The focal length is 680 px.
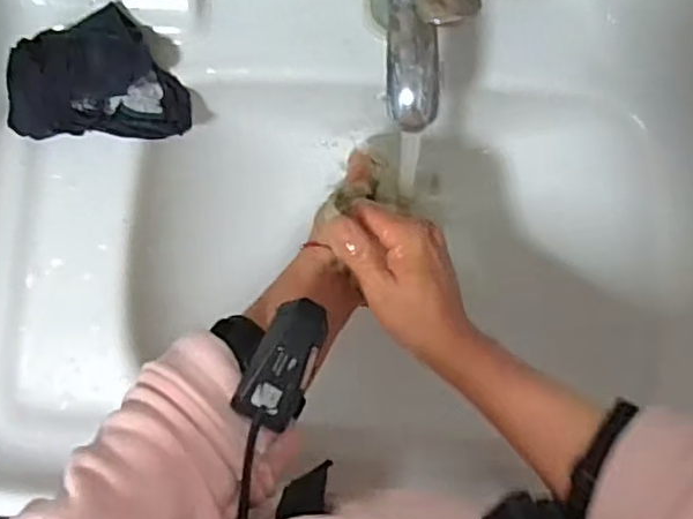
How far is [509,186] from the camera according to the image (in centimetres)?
63.3

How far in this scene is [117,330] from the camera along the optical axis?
0.56 meters

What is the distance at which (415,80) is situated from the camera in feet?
1.46

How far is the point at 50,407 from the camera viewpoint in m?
0.55

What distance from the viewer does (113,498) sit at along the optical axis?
0.34 meters

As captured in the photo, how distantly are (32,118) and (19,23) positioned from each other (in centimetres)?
9.4

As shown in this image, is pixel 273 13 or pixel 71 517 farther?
pixel 273 13

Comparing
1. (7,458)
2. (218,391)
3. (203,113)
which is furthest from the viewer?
(203,113)

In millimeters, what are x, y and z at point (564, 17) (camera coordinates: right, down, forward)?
(180, -203, 557)

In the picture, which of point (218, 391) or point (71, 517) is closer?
point (71, 517)

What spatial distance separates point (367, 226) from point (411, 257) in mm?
35

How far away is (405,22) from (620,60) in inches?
8.54

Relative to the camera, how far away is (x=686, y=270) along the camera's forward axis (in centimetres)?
56.0

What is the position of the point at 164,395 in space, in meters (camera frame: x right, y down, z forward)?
(-0.102, 0.073, 0.387)

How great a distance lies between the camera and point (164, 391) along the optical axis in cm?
38.8

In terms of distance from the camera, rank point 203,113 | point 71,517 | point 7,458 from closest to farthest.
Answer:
point 71,517 → point 7,458 → point 203,113

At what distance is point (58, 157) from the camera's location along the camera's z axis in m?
0.54

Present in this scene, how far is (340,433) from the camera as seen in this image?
1.738 feet

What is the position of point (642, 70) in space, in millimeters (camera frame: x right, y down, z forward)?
(237, -154, 549)

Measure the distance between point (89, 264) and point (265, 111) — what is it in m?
0.21

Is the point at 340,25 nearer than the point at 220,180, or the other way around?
the point at 340,25

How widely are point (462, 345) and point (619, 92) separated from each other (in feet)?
0.89

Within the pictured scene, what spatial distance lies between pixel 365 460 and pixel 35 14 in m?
0.44
